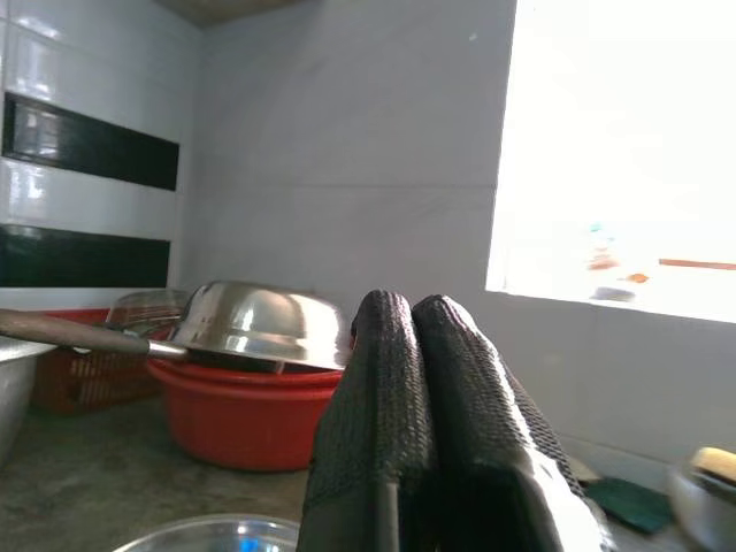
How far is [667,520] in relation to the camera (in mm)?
435

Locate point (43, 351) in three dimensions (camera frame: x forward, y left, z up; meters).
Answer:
(0.379, 0.268, -0.067)

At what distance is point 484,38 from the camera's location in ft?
2.103

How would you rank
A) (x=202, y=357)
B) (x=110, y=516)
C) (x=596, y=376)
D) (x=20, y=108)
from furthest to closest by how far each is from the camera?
(x=20, y=108) → (x=596, y=376) → (x=202, y=357) → (x=110, y=516)

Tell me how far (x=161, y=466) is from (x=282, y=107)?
0.606m

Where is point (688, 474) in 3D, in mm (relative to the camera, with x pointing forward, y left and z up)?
(393, -271, -173)

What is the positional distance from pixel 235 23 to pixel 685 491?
96.7cm

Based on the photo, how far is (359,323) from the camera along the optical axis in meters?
0.085

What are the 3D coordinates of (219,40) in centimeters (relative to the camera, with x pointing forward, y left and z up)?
(89.2, 29.0, 44.3)

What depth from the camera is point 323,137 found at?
30.80 inches

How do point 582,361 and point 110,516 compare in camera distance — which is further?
point 582,361

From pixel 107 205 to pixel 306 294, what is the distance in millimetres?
487

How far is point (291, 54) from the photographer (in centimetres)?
81.5

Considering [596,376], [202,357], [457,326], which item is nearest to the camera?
[457,326]

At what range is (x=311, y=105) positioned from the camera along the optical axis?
2.608 ft

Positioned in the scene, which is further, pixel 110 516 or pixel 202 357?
pixel 202 357

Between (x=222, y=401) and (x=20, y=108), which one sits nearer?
(x=222, y=401)

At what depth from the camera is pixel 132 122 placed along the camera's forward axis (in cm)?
81.3

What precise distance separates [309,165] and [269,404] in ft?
1.555

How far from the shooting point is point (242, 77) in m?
0.860

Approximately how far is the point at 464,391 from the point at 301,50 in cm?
85.6

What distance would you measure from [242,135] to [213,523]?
0.697m

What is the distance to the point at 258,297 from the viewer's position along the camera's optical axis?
492 millimetres
